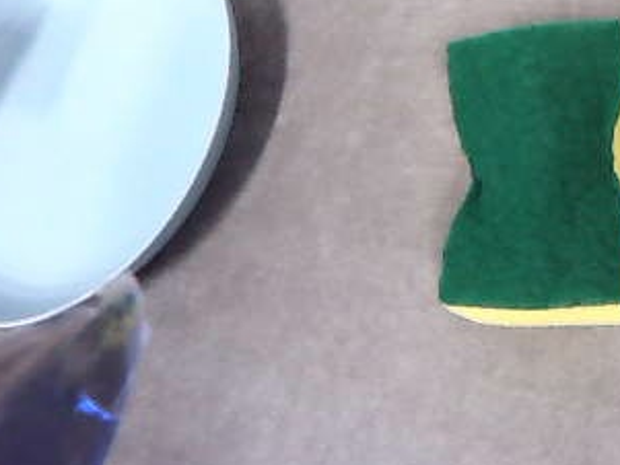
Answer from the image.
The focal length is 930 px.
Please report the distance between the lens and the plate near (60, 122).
Roughly 461 mm

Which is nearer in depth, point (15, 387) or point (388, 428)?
Point (15, 387)

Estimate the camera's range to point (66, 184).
Roughly 449 mm

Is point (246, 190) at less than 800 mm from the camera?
Yes

